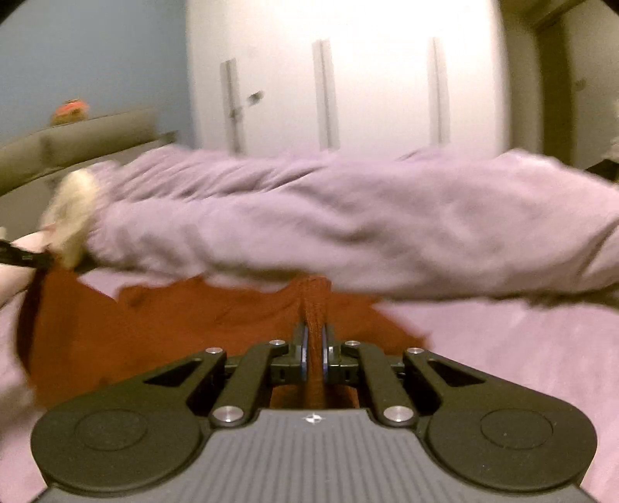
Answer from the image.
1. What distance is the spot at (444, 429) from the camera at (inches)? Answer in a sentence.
I'd say 1.9 in.
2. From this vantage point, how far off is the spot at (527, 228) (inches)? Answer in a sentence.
The spot at (527, 228) sits about 12.3 in away.
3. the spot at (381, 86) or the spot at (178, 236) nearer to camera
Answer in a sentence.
Pretty sure it's the spot at (178, 236).
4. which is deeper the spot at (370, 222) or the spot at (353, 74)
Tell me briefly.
Farther: the spot at (353, 74)
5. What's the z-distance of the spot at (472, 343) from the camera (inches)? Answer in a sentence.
I'd estimate 11.2 in.
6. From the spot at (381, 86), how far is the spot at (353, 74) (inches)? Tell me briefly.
Around 8.6 in, point to point.
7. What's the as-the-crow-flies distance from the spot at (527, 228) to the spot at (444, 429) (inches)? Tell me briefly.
Around 15.0 in.
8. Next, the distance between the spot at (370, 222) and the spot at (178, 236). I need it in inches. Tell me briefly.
Roughly 13.5 in.
